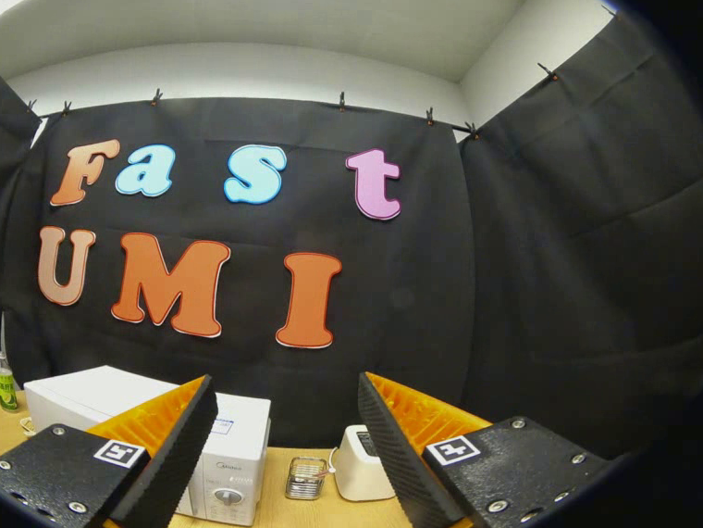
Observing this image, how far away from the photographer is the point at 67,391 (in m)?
0.283

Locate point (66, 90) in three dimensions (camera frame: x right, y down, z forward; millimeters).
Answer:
(-2305, -1691, 1139)

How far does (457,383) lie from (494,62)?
2.347 metres

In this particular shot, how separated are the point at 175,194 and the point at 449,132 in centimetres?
109.1

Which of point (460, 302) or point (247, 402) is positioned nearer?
point (247, 402)

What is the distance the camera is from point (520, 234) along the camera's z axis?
82.4 cm

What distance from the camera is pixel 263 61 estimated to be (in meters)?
1.697

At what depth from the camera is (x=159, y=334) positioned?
26.78 inches

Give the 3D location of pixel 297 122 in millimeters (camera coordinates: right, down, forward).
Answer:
(-169, -561, 920)

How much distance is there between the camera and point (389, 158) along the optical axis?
964 mm

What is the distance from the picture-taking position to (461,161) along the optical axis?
1050 millimetres

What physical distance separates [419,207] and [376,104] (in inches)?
57.09

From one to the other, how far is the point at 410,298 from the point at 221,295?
535mm

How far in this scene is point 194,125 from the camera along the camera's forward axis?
829 millimetres

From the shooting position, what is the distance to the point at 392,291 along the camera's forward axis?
33.67 inches

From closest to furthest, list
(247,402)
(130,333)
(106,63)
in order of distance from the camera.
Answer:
1. (247,402)
2. (130,333)
3. (106,63)

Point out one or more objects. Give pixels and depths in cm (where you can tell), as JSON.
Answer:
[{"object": "green bottle", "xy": [5, 381]}, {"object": "microwave oven", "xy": [232, 462], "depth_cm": 27.5}, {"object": "small glass jar", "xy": [304, 478]}, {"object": "white appliance", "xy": [359, 467], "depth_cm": 41.0}]

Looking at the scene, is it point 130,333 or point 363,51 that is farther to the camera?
point 363,51
